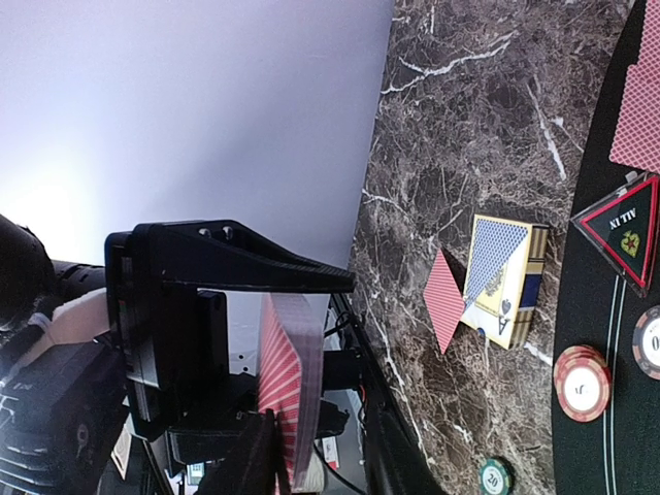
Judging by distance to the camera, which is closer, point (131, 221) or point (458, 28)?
point (458, 28)

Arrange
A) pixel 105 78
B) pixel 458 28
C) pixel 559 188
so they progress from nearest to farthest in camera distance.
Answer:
pixel 559 188, pixel 458 28, pixel 105 78

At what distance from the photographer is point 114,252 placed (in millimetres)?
129

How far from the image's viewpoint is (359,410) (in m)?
0.47

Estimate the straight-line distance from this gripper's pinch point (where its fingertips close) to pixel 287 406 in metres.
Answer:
0.01

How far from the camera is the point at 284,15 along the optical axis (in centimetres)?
46.4

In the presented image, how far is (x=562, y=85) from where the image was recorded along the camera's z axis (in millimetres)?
188

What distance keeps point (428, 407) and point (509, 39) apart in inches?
14.53

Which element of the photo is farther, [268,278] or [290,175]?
[290,175]

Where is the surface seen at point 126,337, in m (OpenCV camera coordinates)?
(-0.082, 0.038, 0.130)

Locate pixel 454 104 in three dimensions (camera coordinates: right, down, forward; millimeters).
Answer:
(135, -145, 320)

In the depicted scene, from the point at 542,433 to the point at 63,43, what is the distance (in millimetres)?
762

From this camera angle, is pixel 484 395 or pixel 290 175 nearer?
pixel 484 395

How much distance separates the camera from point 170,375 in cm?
14.0

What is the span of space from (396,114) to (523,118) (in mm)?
242

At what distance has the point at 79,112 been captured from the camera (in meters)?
0.46

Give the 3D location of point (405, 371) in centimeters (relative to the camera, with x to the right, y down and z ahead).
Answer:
(10.3, 14.9, 40.1)

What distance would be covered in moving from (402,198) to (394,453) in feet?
1.27

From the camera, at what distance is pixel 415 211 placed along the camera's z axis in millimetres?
403

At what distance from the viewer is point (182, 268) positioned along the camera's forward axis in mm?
125

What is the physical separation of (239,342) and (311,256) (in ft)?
0.80

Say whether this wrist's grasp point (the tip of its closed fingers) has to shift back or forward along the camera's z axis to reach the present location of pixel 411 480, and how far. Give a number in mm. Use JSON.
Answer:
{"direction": "back", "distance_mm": 35}

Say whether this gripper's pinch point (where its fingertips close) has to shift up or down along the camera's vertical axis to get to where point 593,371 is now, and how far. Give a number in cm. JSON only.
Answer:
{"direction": "down", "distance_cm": 1.8}

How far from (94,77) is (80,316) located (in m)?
0.52

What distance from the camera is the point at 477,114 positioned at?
0.28 meters

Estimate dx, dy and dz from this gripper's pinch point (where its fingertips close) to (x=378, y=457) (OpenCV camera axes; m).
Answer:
(0.013, -0.003, -0.021)

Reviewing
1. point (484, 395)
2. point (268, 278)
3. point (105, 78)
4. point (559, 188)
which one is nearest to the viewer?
point (268, 278)
